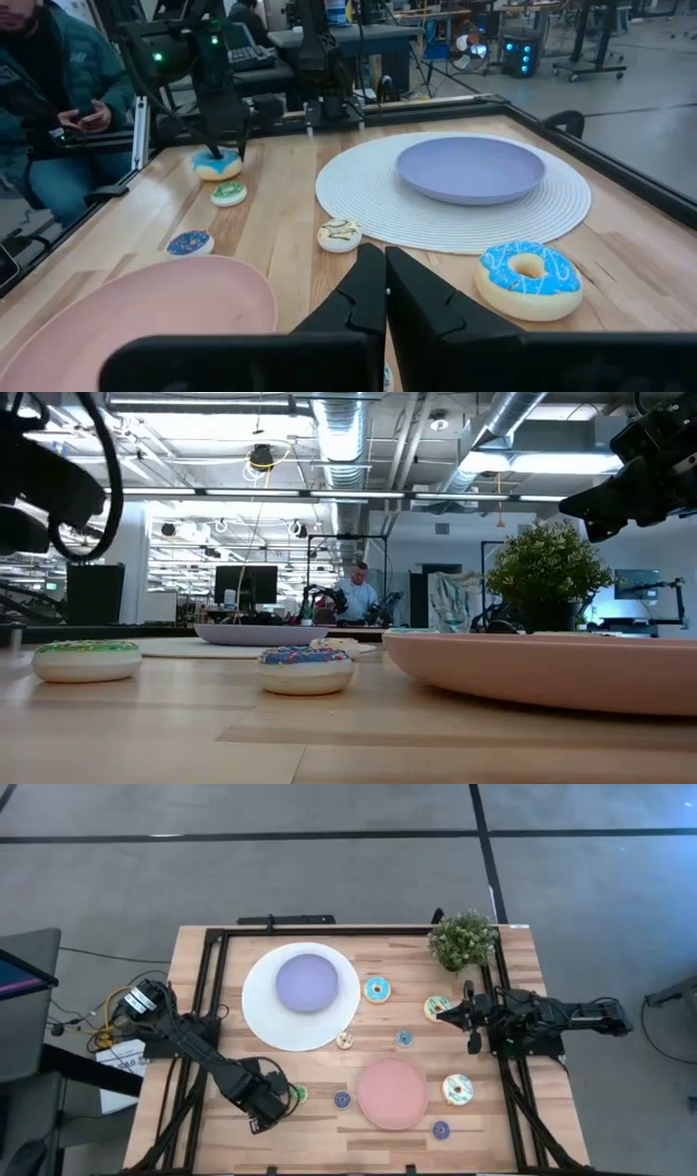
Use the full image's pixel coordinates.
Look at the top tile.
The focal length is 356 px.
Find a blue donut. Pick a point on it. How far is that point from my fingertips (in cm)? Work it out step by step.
Where the fingertips would meet: pixel (384, 258), depth ≈ 10.9 cm
Blue donut: pixel (217, 164), depth ≈ 55.0 cm
Forward = object depth - fingertip depth = 55.0 - 10.9 = 44.1 cm
Right of the fingertips ≈ -21.5 cm
Down from the fingertips ≈ -7.0 cm
Distance = √(forward² + right² + down²) = √(44.1² + (-21.5)² + (-7.0)²) = 49.6 cm
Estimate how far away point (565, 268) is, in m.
0.292
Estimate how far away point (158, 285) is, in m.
0.338
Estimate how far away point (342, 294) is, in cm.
7.4
